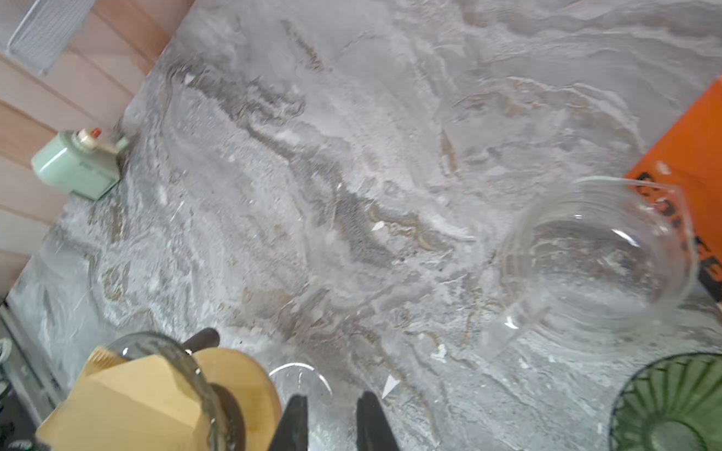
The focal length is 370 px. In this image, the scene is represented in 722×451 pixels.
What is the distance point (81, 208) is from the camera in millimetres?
520

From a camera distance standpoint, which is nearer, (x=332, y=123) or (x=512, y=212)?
(x=512, y=212)

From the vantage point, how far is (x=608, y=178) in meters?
0.308

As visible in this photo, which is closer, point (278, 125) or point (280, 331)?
point (280, 331)

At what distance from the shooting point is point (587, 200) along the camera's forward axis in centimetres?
31.0

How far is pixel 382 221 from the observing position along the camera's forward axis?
361 millimetres

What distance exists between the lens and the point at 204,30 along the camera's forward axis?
551mm

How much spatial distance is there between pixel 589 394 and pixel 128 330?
0.460 m

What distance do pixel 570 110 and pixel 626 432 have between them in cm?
23.6

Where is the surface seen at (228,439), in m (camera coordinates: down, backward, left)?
(0.113, -0.209, 0.076)

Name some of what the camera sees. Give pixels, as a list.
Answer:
- clear glass carafe (593,247)

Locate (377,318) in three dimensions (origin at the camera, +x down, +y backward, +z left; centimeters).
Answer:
(7.7, -33.5, -1.3)

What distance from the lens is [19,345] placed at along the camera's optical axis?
0.485m

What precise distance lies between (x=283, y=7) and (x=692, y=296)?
1.743 ft

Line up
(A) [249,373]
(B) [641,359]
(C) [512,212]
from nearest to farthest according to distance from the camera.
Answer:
(A) [249,373] → (B) [641,359] → (C) [512,212]

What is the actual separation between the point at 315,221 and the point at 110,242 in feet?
1.015

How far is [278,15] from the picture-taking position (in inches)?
19.76

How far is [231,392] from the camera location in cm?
22.5
